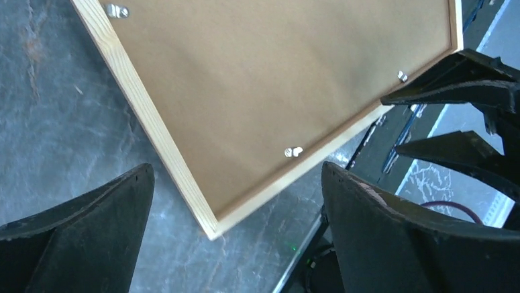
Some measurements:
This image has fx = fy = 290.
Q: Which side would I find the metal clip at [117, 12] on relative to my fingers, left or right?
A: Left.
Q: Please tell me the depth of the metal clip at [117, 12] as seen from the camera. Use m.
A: About 0.208 m.
